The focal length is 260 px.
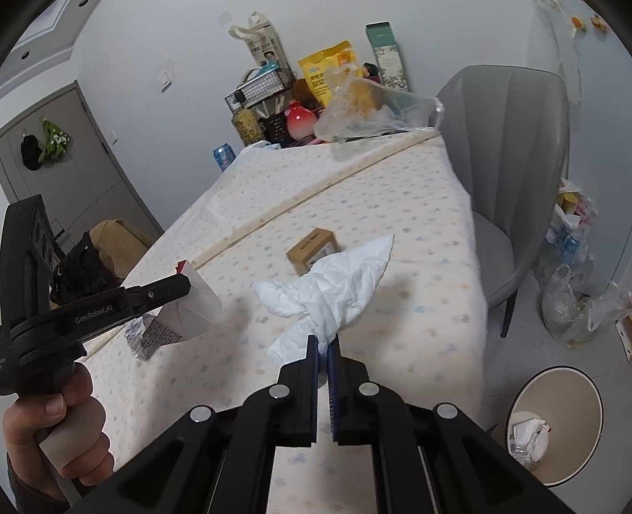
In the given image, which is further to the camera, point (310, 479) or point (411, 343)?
point (411, 343)

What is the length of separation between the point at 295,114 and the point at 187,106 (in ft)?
2.47

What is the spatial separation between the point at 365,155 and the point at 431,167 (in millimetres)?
122

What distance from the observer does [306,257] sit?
238 mm

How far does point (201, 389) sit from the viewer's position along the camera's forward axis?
199mm

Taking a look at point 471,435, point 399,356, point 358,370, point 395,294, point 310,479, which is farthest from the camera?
point 395,294

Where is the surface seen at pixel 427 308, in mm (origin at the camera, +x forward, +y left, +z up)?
(182, -87, -39)

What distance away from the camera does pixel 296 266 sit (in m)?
0.25

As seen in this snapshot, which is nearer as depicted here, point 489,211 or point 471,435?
point 471,435

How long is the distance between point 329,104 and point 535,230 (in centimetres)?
48.7

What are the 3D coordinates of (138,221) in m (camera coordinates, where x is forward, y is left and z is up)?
(1.631, 1.386, 0.303)

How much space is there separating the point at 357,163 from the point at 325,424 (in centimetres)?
39.6

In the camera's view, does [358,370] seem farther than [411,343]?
No

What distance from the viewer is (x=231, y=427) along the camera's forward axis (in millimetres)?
61

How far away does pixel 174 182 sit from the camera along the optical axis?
4.724 feet

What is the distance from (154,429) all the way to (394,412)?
0.832ft

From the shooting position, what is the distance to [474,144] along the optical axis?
1.913ft

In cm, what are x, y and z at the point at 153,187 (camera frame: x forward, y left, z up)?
(151.6, 116.0, 51.9)

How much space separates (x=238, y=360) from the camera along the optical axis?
21.2 centimetres

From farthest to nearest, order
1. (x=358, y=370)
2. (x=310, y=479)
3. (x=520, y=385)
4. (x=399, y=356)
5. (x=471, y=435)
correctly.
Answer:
(x=520, y=385), (x=399, y=356), (x=310, y=479), (x=358, y=370), (x=471, y=435)

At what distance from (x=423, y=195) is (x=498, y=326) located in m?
0.83

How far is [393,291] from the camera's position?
20.8cm

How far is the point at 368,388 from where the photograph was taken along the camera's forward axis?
0.07m
